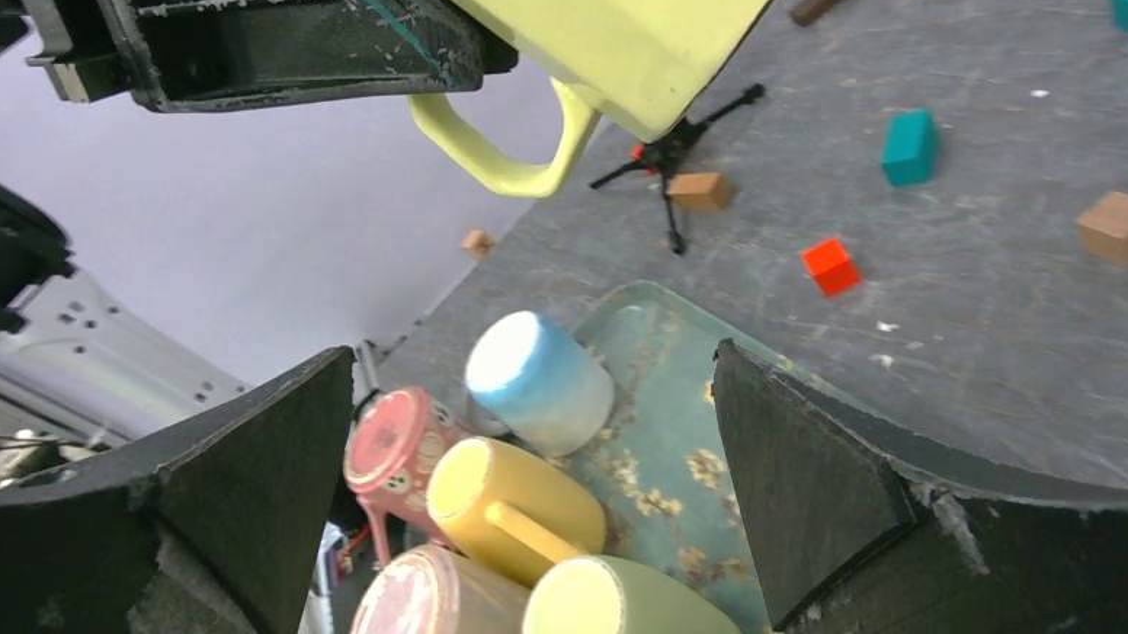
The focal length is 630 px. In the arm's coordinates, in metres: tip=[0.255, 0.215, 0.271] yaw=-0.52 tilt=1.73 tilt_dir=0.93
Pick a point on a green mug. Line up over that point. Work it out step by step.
Green mug: pixel (599, 596)
Going straight down, the gripper lands: below the image
Error right in the image: about -0.081 m
Error up in the image: about 0.022 m
Image right, in the arm's axes = (cos(yaw), sin(yaw)) = (cos(-0.52), sin(-0.52)) = (0.868, -0.497)
Image up, in the arm's axes = (-sin(yaw), cos(yaw)) = (0.497, 0.868)
Move = error right * image right + error up * image up = -0.081 * (0.868, -0.497) + 0.022 * (0.497, 0.868) = (-0.059, 0.059) m
Target = tip + move = (0.255, 0.215) + (-0.059, 0.059) = (0.196, 0.274) m
Distance to move = sqrt((-0.059)^2 + 0.059^2) = 0.083 m
Lined up to begin with (within 0.02 m)? 0.083 >= 0.02, so no
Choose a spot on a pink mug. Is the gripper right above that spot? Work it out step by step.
Pink mug: pixel (407, 431)
Going straight down, the gripper lands: below the image
Error right in the image: about -0.220 m
Error up in the image: about 0.169 m
Image right, in the arm's axes = (cos(yaw), sin(yaw)) = (cos(-0.52), sin(-0.52)) = (0.868, -0.497)
Image up, in the arm's axes = (-sin(yaw), cos(yaw)) = (0.497, 0.868)
Move = error right * image right + error up * image up = -0.220 * (0.868, -0.497) + 0.169 * (0.497, 0.868) = (-0.107, 0.256) m
Target = tip + move = (0.255, 0.215) + (-0.107, 0.256) = (0.148, 0.471) m
Distance to move = sqrt((-0.107)^2 + 0.256^2) = 0.277 m
Lined up (within 0.02 m)? 0.277 >= 0.02, so no
